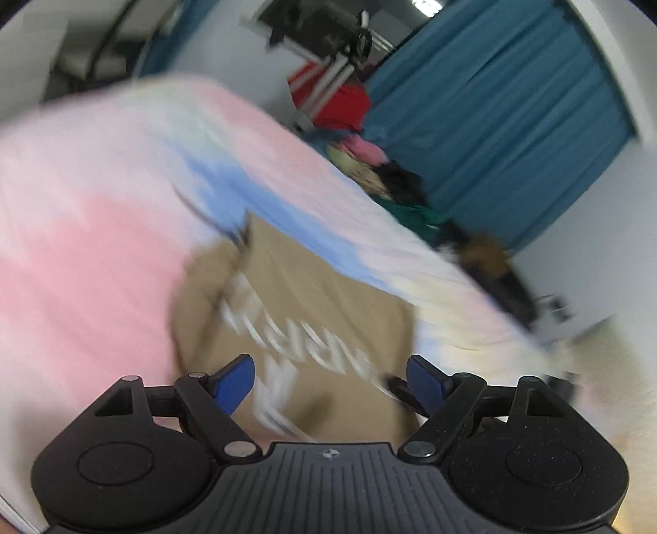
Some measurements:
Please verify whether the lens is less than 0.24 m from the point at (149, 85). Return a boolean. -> false
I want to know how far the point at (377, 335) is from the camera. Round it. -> Depth: 0.35 m.
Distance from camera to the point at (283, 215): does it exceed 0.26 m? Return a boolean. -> true
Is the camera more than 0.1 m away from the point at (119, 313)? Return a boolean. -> true
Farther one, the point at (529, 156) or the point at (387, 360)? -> The farther one is the point at (529, 156).
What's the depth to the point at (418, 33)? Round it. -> It's roughly 1.19 m from the lens.
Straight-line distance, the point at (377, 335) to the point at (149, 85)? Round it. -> About 0.61 m apart.
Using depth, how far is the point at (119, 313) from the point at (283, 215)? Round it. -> I get 0.29 m.
